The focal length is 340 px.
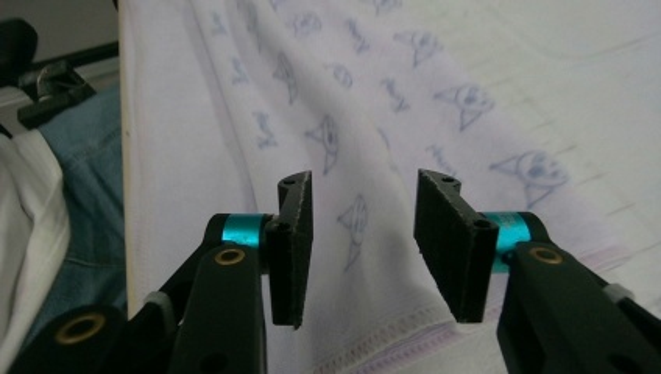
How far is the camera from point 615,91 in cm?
19.3

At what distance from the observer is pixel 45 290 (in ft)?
0.796

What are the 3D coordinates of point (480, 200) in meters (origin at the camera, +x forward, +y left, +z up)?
(0.163, -0.073, -0.007)

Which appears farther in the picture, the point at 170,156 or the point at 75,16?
the point at 75,16

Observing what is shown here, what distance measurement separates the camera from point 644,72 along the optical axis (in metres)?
0.199

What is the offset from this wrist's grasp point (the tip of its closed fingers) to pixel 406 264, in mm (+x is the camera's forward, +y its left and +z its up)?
(17, -20, -23)

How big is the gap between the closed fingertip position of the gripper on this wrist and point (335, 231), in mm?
50

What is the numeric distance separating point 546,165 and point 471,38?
0.105 meters

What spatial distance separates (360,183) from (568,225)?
0.099m

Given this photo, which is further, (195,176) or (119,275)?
(119,275)

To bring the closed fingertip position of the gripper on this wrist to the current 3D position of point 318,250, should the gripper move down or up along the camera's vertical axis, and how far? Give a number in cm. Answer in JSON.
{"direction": "down", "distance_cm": 2.3}

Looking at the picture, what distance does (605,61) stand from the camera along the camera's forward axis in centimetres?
20.6

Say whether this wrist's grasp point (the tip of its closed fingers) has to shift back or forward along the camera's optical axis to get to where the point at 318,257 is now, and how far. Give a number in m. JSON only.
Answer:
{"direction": "forward", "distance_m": 0.044}

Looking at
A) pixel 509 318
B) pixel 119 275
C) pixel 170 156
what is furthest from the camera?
pixel 119 275

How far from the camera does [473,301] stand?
0.075 m

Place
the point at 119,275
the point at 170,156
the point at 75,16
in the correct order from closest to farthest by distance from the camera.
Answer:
the point at 170,156 → the point at 119,275 → the point at 75,16

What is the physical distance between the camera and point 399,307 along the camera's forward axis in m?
0.114

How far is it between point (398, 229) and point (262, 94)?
0.128 metres

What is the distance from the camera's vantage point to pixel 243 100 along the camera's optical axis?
212mm

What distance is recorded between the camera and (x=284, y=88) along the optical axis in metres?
0.214

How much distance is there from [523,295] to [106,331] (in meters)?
0.071

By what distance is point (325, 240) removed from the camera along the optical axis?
0.528 ft

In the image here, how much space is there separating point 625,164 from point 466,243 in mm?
156

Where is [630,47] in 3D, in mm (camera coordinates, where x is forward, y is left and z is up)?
(211, -188, 87)

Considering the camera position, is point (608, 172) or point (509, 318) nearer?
point (509, 318)

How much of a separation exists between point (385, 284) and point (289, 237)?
0.213 feet

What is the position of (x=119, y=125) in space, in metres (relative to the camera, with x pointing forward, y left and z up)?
(0.355, 0.222, 0.065)
